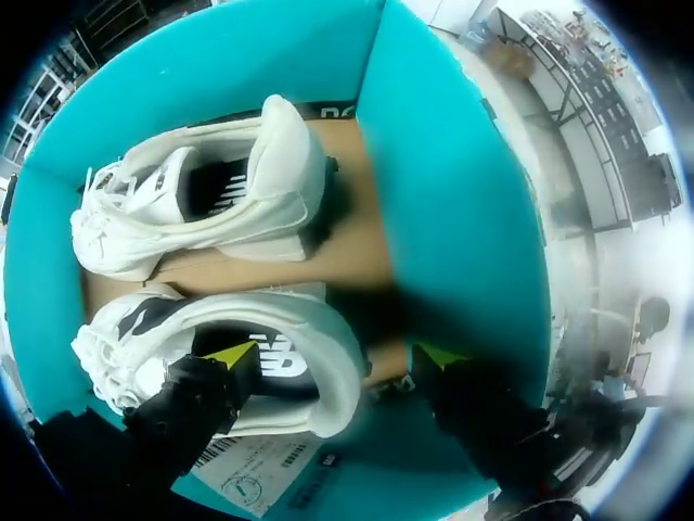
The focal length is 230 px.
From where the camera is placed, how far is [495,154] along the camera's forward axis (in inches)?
2.48

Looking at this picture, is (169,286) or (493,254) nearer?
(493,254)

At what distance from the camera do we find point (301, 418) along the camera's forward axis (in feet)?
0.325

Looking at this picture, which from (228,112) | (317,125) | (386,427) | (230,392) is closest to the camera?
(230,392)

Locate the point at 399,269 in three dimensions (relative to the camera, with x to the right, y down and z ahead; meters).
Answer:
(0.049, 0.006, 0.182)

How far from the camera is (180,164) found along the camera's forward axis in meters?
0.102

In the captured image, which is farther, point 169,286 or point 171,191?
point 169,286

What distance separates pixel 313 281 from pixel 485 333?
5.40 inches

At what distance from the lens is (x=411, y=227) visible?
14.8cm

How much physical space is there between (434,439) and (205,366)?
130 mm

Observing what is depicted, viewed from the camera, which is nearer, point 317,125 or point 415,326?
point 415,326

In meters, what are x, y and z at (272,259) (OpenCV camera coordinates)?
(-0.055, -0.002, 0.182)

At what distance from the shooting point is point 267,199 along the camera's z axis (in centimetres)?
9.7

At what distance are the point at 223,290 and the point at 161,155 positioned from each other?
124mm

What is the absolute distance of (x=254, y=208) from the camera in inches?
3.95

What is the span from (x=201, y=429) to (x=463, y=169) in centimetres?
14.2

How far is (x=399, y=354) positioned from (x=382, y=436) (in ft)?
0.285

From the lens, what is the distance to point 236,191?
147mm

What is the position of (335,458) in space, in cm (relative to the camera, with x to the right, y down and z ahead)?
(-0.2, 11.2, 9.5)

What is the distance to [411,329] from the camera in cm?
17.4

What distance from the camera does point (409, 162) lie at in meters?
0.129

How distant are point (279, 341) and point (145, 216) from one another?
113mm

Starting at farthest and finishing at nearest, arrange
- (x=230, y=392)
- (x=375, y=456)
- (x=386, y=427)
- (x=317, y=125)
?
1. (x=317, y=125)
2. (x=386, y=427)
3. (x=375, y=456)
4. (x=230, y=392)
